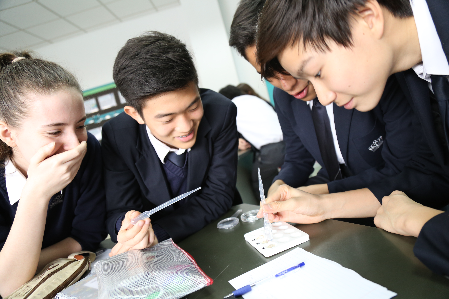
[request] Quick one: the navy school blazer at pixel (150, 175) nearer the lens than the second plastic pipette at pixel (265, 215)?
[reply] no
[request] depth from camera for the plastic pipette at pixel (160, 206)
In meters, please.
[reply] Its depth is about 0.593 m.
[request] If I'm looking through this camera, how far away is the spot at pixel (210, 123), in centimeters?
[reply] 84.1 cm.
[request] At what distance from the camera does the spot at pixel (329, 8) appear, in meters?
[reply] It's roughly 0.497 m from the lens.
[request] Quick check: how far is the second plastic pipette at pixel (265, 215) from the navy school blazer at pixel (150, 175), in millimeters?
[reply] Around 326 mm.
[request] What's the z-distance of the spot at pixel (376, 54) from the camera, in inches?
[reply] It's roughly 20.0 in from the lens.
